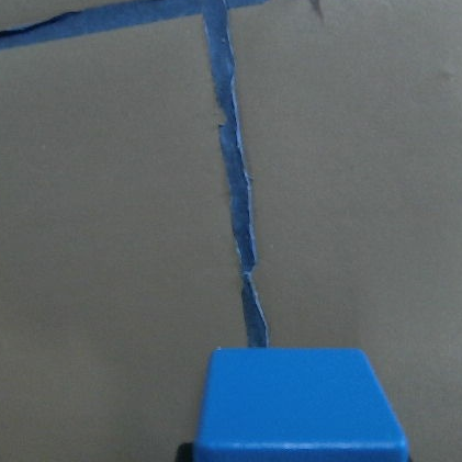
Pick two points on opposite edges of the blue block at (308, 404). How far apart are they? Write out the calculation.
Actual size ≈ 4.4 cm
Endpoints: (203, 404), (389, 404)
Apparent size = 389 - 203 = 186 px
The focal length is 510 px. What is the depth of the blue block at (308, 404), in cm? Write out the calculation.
Depth = focal length × actual size / apparent size = 510 × 4.4 / 186 = 12.1 cm
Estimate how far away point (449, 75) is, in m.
0.183
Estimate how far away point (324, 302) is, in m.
0.190
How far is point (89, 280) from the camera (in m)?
0.200
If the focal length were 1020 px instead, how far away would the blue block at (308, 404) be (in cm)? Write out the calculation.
Depth = focal length × actual size / apparent size = 1020 × 4.4 / 186 = 24.1 cm
